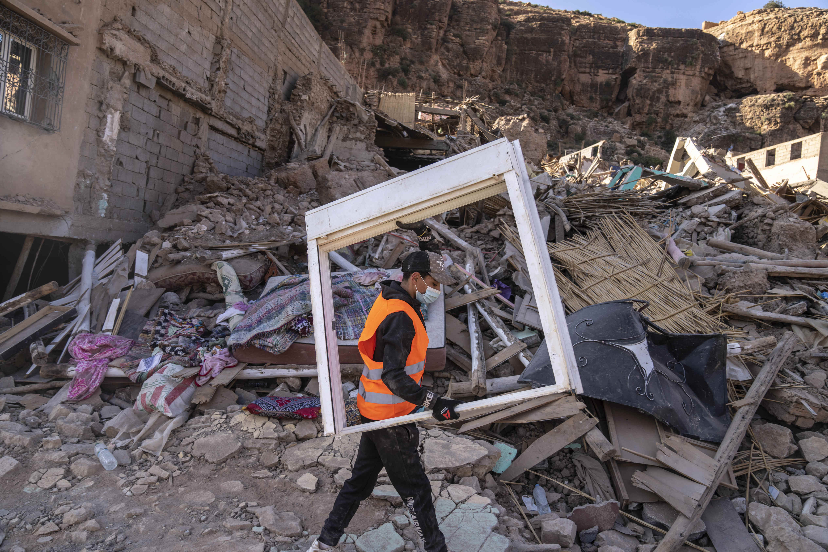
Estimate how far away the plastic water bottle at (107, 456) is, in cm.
343.9
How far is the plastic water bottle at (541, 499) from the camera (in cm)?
337.3
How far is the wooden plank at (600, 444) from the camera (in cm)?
334.4
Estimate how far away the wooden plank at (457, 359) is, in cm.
460.5
